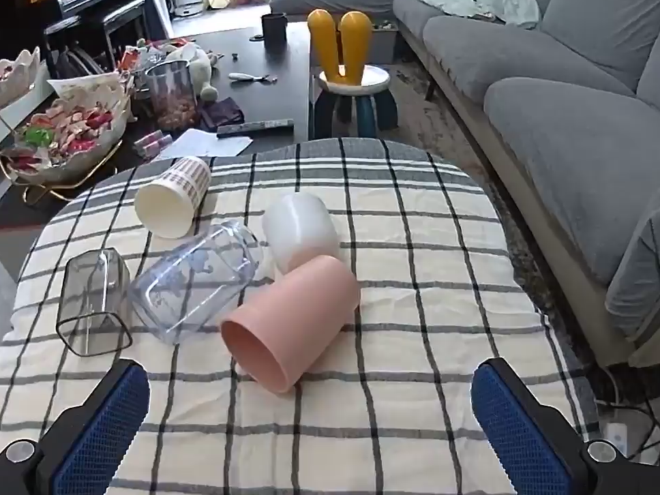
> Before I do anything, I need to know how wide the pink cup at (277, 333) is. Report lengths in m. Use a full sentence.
Measured across, the pink cup at (277, 333) comes to 0.065 m.
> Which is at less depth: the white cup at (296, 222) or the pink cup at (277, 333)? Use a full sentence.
The nearer to the camera, of the white cup at (296, 222) and the pink cup at (277, 333), is the pink cup.
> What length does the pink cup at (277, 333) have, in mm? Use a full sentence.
At its longest, the pink cup at (277, 333) measures roughly 122 mm.
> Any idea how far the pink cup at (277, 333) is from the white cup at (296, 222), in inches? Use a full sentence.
The pink cup at (277, 333) and the white cup at (296, 222) are 5.0 in apart.
